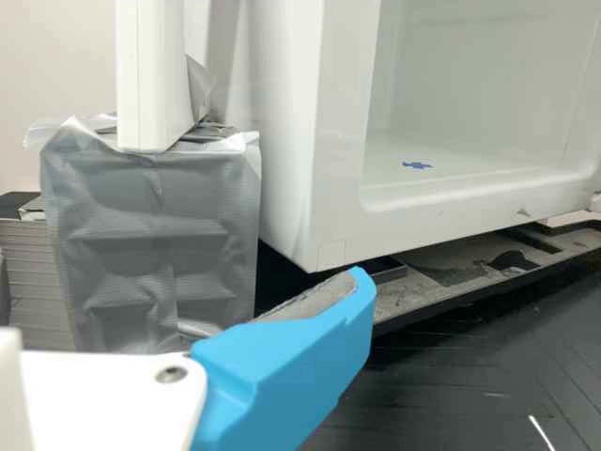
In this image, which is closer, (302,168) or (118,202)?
(118,202)

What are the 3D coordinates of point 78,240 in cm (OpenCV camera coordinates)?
(-10.3, 0.7, 18.9)

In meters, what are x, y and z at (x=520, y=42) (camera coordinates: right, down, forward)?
(0.213, -0.180, 0.409)

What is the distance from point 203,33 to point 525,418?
30.5 cm

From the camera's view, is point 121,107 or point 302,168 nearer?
point 121,107

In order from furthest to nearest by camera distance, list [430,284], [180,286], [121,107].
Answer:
1. [430,284]
2. [180,286]
3. [121,107]

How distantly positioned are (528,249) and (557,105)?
0.159m

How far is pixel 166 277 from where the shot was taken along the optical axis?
20.4 centimetres

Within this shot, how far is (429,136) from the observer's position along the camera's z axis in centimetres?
51.2

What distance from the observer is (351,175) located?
0.219m

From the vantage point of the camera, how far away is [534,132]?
15.84 inches

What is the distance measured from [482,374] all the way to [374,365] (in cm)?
5.6

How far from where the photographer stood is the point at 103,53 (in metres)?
0.737

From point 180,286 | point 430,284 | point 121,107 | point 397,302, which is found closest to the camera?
point 121,107

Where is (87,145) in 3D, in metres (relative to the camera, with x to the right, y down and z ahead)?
(-0.092, -0.034, 0.175)

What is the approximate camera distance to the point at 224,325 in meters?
0.219

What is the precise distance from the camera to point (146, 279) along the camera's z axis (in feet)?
0.663

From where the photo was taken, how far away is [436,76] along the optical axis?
19.66 inches

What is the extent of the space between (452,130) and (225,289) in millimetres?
377

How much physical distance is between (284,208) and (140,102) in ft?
0.303

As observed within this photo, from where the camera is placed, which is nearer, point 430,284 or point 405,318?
point 405,318

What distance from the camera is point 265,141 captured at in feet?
0.794

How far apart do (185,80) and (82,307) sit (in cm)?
12.6
